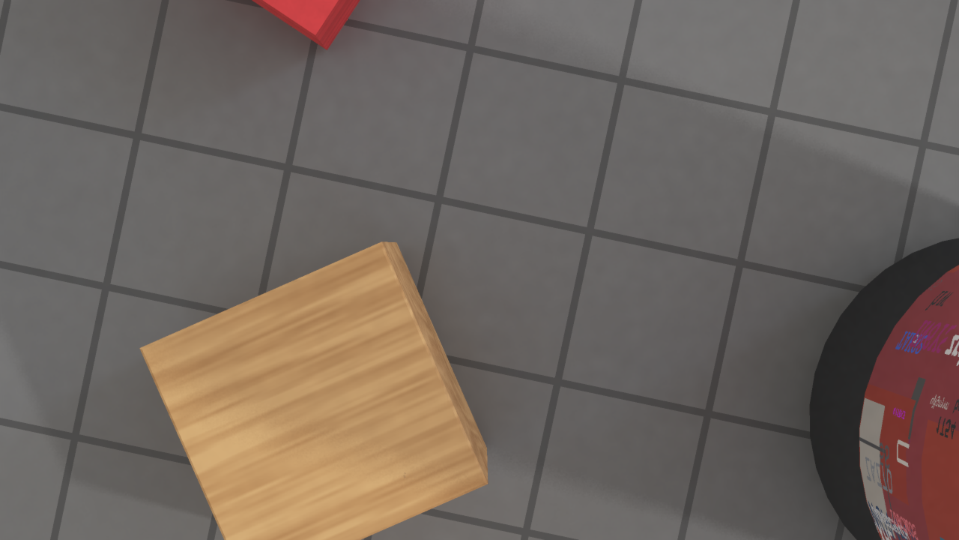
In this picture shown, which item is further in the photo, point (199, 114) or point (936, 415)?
point (199, 114)

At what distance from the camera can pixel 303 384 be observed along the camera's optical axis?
255 mm

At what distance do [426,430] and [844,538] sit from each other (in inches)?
3.98

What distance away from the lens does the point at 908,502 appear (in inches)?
9.18

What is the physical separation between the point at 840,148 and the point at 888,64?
20 millimetres

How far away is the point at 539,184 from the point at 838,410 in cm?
7.5

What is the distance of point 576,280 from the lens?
0.990 ft

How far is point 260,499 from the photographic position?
25.6 cm

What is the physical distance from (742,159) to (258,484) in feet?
0.394

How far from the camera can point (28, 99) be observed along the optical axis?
0.301 m

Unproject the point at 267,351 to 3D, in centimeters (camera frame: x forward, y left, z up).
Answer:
(25.5, 3.7, -1.4)

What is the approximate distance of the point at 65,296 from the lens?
0.302 m

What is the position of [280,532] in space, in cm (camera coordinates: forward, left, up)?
(25.6, 3.5, -4.6)

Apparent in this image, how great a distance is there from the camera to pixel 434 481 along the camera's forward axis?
10.06 inches

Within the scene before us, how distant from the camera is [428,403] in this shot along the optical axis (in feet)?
0.838

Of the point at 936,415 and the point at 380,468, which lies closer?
the point at 936,415

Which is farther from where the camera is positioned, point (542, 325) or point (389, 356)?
point (542, 325)
